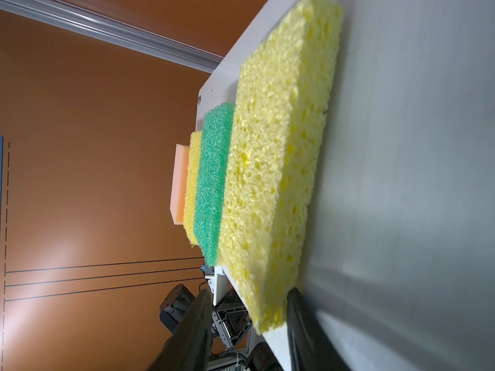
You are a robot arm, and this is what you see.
Tell me the distance from the viewpoint to the pale yellow sponge located at 287,72. (in mm) No need to be exact. Tell me briefly.

Depth: 82 mm.

Find how much the pale yellow sponge located at 287,72 is above or below the end effector axis, per the wrist camera. (in mm) No need to be exact. Answer in a sentence.

Nudge it 86 mm up.

Sideways, where's the pale yellow sponge located at 287,72 compared to the fingertips? (in mm) No need to be exact. Answer in a sentence.

I'd say 17 mm right.

